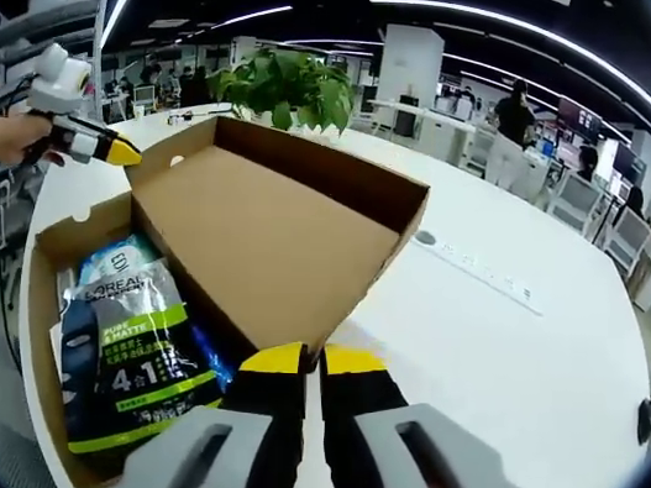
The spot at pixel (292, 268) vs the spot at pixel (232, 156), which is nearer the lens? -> The spot at pixel (292, 268)
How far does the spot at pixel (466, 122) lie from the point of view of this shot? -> 398.9 cm
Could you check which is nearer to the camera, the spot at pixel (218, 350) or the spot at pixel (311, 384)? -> The spot at pixel (218, 350)
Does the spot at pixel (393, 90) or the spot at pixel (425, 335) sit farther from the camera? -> The spot at pixel (393, 90)
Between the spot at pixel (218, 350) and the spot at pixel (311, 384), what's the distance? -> 9.6 cm
